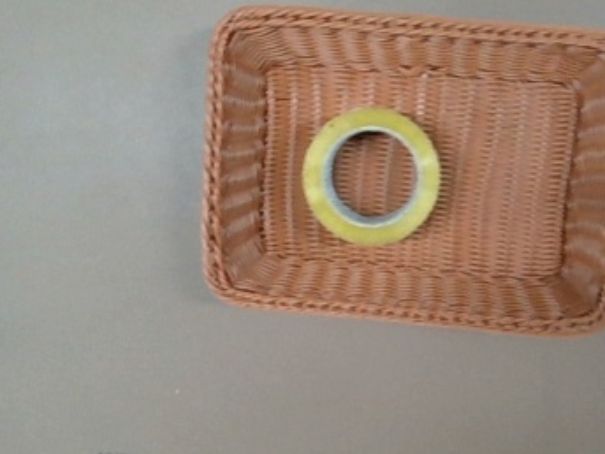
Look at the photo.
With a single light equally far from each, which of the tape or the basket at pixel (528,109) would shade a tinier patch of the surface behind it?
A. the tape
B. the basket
A
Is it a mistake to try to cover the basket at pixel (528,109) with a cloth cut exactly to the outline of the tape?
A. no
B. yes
B
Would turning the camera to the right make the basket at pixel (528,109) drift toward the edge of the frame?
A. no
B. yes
A
